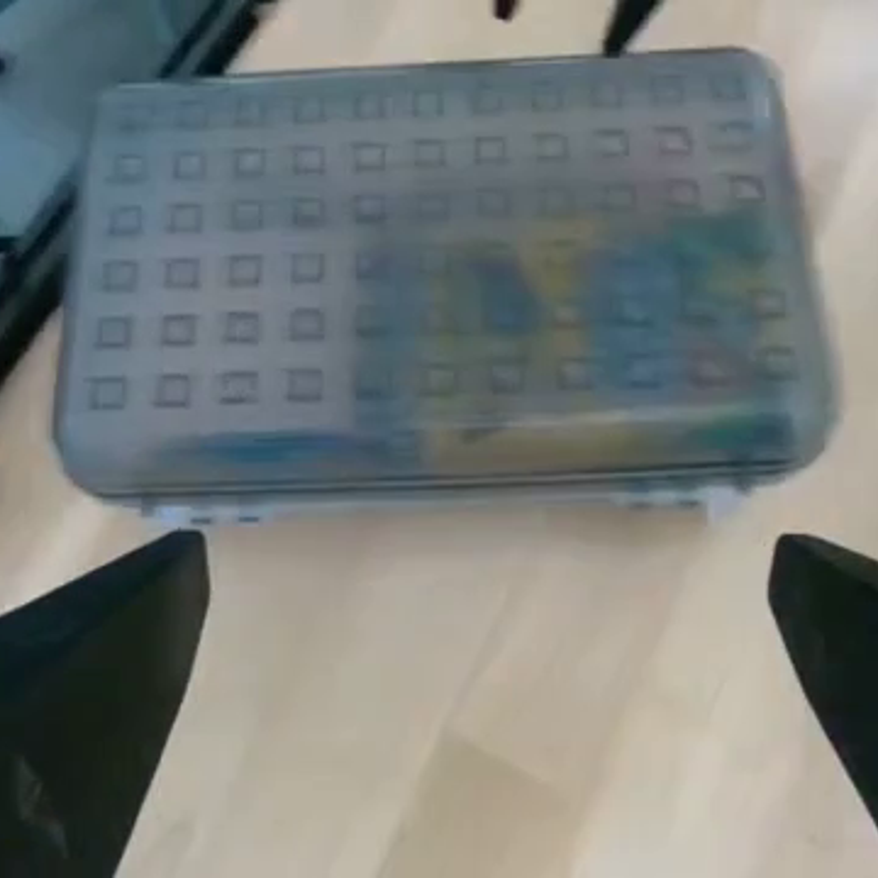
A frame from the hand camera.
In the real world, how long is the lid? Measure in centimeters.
19.8 centimetres

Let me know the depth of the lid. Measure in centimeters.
20.9 centimetres

